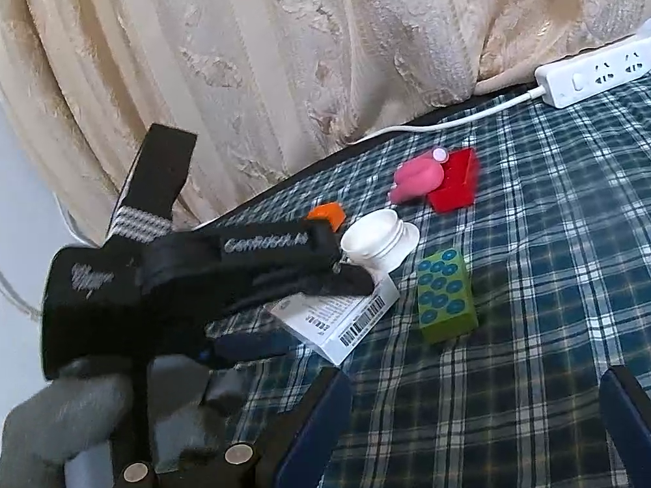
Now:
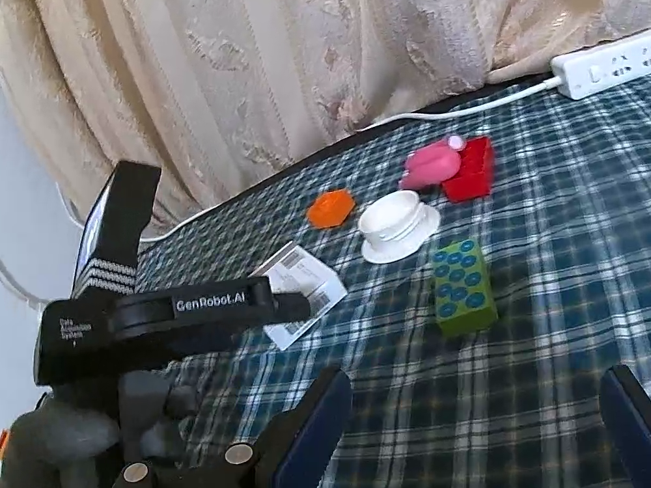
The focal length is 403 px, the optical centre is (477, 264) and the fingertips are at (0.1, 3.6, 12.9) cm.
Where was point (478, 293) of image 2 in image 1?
[459, 300]
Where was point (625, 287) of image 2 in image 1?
[600, 291]
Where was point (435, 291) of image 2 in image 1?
[418, 299]
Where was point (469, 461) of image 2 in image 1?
[448, 460]
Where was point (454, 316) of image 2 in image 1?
[436, 322]
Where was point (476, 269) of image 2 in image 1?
[458, 276]
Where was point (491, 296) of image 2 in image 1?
[471, 302]
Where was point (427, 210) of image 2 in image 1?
[407, 227]
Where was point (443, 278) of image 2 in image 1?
[426, 286]
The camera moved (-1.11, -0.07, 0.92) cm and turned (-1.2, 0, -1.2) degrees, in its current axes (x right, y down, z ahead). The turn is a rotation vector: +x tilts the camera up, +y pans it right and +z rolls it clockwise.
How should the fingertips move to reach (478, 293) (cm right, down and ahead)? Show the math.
Match in image 1: (459, 300)
Lens distortion: small
With the camera's turn undone = (459, 300) rotated by (1.2, 0, 1.2) degrees = (458, 291)
Disparity in x = 458 - 478 = -20 px
Pixels from centre = 458 - 477 = -19 px
Depth = (focal length × move right - pixels from centre × move ahead) / disparity = (403 × (-1.11) - (-19) × 0.92) / (-20) = (-447.33 - (-17.48)) / (-20) = -429.85 / (-20) = 21.5 cm
Right of the camera = (x - centre x) × depth / focal length = (478 - 477) × 21.5 / 403 = 0.1 cm
Down from the camera = (y - centre y) × depth / focal length = (293 - 264) × 21.5 / 403 = 1.5 cm
Offset = (right, down, depth) - fingertips = (0.1, 1.5, 21.5) - (0.1, 3.6, 12.9) = (0.0, -2.1, 8.6) cm
Between the fingers? no
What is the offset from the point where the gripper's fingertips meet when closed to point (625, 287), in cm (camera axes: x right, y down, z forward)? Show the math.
Match in image 1: (600, 291)
Lens distortion: too large to triangulate
Estimated depth ≈ 19.2 cm
Right of the camera ≈ 7.4 cm
Down from the camera ≈ 1.2 cm
Offset = (right, down, depth) - fingertips = (7.4, 1.2, 19.2) - (0.1, 3.6, 12.9) = (7.3, -2.4, 6.3) cm
Between the fingers? no
